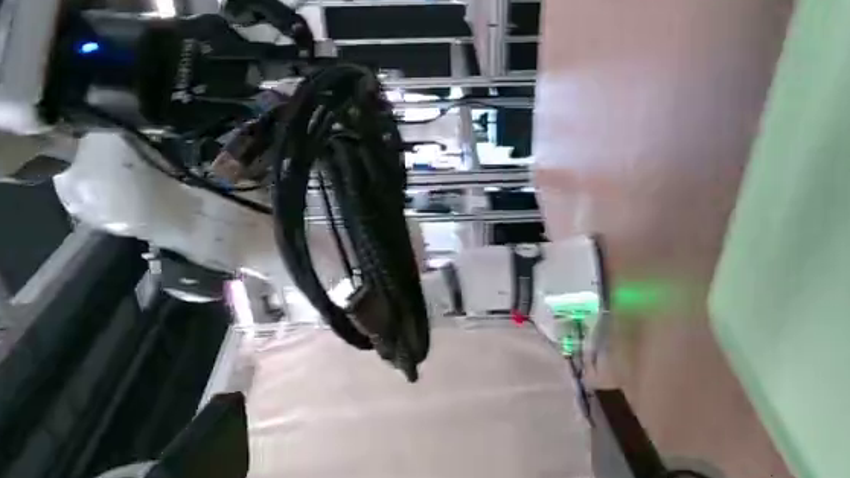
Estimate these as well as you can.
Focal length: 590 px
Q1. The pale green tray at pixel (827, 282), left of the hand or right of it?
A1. right

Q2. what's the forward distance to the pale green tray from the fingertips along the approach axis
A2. roughly 24.7 cm

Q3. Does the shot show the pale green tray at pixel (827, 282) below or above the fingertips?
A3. above

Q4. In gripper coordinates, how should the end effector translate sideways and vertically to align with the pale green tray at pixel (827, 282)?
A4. 26.5 cm right, 4.0 cm down

